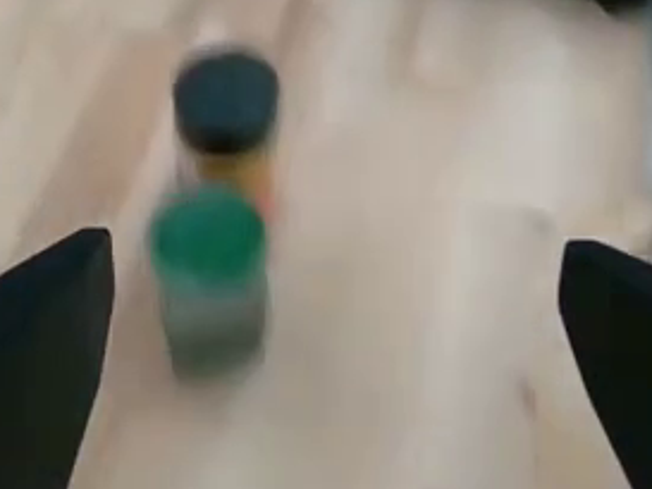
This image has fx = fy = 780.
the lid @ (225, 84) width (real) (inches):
1.6
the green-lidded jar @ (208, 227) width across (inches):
1.5
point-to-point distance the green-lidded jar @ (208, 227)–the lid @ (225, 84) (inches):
2.5
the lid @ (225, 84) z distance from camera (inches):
12.5
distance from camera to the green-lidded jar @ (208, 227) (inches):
11.2
